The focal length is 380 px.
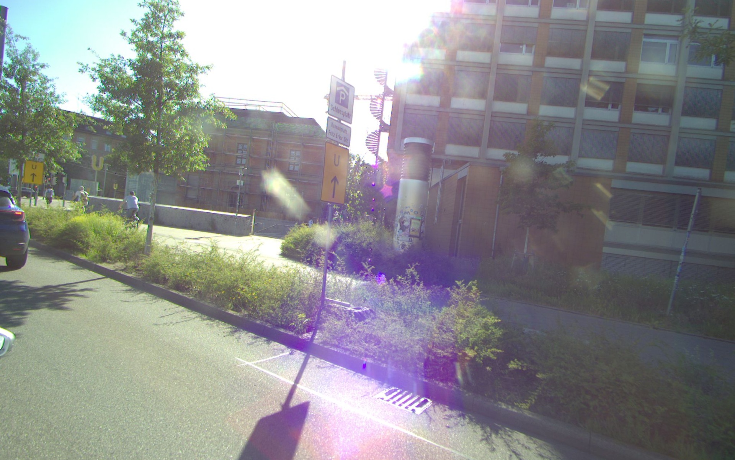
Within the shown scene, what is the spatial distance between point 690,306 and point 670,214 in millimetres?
10226

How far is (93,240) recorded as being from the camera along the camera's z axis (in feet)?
31.9

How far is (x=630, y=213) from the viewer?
17184 mm

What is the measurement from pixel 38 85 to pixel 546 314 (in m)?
20.5

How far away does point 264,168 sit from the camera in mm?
43427

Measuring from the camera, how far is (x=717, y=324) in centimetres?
831

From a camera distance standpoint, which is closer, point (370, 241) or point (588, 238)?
point (370, 241)

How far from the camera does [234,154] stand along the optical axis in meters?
42.6

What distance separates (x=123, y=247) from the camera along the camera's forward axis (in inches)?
376

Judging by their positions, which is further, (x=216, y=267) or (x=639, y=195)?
(x=639, y=195)

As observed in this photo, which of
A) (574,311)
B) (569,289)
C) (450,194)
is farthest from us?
(450,194)

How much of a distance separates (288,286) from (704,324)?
9.21m

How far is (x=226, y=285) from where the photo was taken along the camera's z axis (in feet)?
21.0

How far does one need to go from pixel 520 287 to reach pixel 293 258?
26.5 feet

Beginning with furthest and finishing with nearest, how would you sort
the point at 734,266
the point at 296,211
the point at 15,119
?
the point at 296,211 > the point at 734,266 > the point at 15,119

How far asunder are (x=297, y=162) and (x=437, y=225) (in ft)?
73.4

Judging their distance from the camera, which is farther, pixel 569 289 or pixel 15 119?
pixel 15 119

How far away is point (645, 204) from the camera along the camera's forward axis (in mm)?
17066

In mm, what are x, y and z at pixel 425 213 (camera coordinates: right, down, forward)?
(1806, -822, 12000)

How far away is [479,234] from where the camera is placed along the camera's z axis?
18.1 m

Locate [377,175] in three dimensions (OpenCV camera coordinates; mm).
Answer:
(541, -4175, 25211)

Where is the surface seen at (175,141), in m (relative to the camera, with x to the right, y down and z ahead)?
(-4.38, -2.15, 8.54)

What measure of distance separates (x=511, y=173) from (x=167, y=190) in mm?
35419
